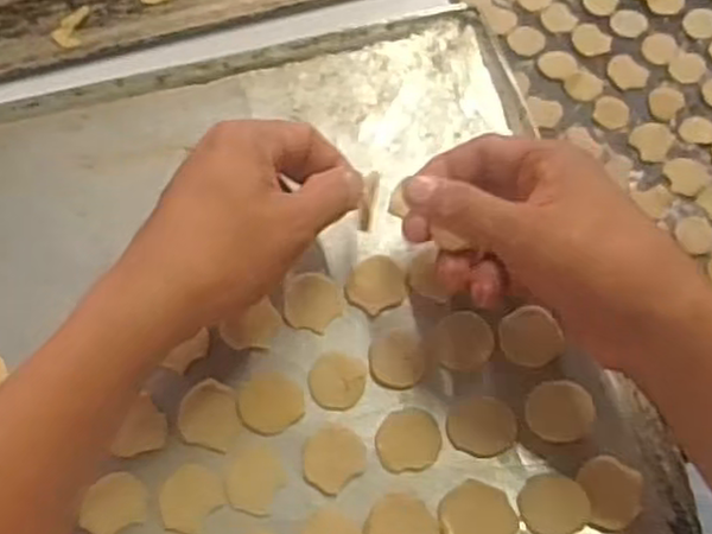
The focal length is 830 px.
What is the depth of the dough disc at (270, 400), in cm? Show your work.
Edges: (237, 403), (304, 403)
Real span ≈ 3.4 cm
Span in pixels = 304 - 237 = 67 px
Distance = focal length * real span / span in pixels = 830 * 3.4 / 67 = 42.1 cm
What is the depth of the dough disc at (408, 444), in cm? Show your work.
Edges: (374, 440), (442, 440)
Real span ≈ 3.3 cm
Span in pixels = 442 - 374 = 68 px
Distance = focal length * real span / span in pixels = 830 * 3.3 / 68 = 40.3 cm
